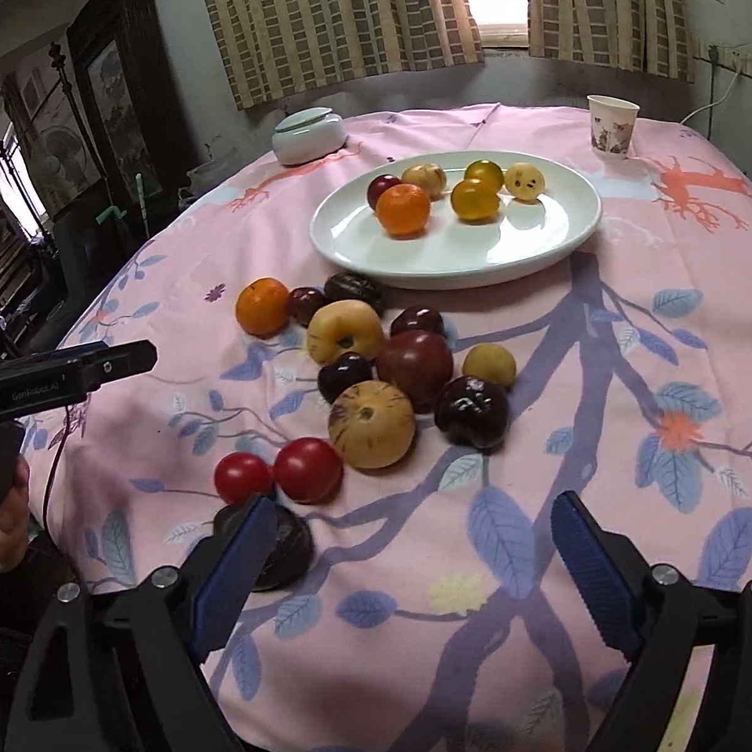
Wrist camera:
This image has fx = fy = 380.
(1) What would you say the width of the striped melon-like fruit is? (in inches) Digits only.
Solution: 1.6
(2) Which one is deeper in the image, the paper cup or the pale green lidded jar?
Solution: pale green lidded jar
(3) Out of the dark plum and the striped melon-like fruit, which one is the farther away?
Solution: dark plum
